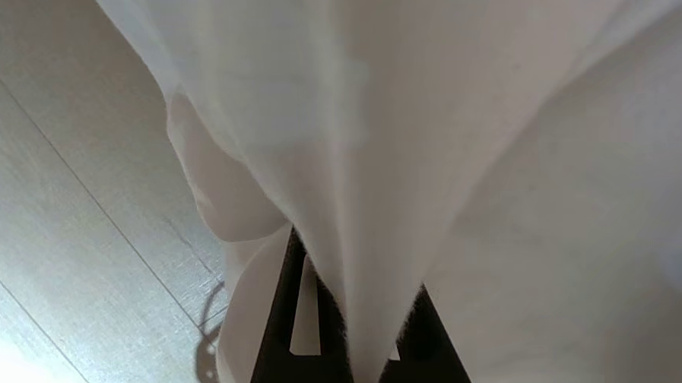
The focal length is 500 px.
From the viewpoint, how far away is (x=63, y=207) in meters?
0.719

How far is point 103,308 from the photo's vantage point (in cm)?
74.9

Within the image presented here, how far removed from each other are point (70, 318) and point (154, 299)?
14.2 cm

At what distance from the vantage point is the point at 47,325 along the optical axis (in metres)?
0.743

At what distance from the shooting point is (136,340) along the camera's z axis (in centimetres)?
76.1

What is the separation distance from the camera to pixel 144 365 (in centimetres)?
77.0

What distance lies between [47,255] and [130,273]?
0.434 ft

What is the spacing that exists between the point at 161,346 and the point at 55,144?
0.356 m

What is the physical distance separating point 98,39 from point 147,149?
162 millimetres

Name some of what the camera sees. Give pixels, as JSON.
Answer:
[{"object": "duvet", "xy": [385, 138]}]

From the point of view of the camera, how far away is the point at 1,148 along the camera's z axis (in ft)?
2.293

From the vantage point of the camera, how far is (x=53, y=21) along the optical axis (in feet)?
2.187

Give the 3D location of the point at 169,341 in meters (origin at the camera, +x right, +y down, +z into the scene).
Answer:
(-0.281, 0.245, 0.767)

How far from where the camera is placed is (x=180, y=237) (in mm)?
743

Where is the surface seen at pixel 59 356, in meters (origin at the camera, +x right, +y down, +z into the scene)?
(-0.462, 0.271, 0.751)
